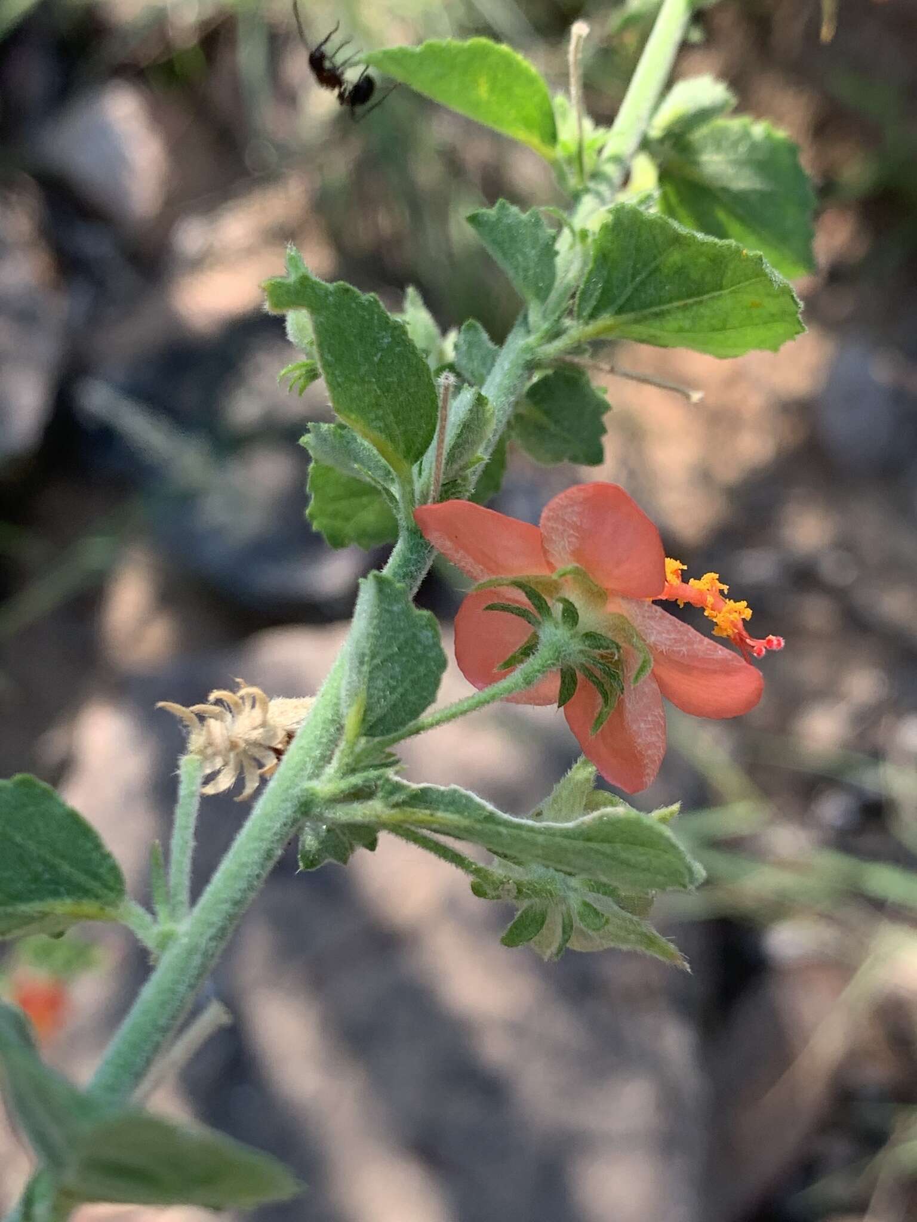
* **measured depth of the green calyx at (574, 634):** 12.7 cm
* **straight-line distance the serrated leaf at (553, 844) to the green calyx at (574, 634):** 1.8 cm
* **the fuzzy green stem at (263, 824) depth from viewpoint:** 12.1 cm
* **the orange-red flower at (602, 596) distance from lens:** 12.8 cm
* **true distance the plant stalk at (184, 836) to the orange-red flower at (602, 596):** 3.6 cm
* **point-to-point distance the fuzzy green stem at (263, 824)–pixel (667, 144):** 8.1 cm
